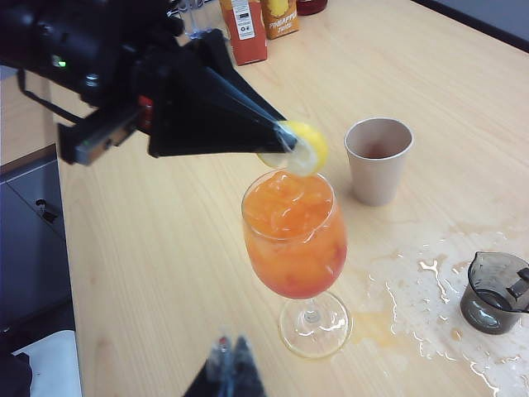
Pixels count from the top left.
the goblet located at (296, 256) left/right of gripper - right
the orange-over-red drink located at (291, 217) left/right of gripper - right
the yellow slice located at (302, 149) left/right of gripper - right
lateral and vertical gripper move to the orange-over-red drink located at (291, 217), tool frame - right by 2.1cm, down by 6.1cm
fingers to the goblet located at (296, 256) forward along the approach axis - 12.6cm
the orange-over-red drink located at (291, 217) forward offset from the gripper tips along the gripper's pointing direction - 14.5cm
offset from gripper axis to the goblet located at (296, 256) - right by 2.4cm, down by 7.9cm
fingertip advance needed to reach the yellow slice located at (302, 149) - 14.8cm
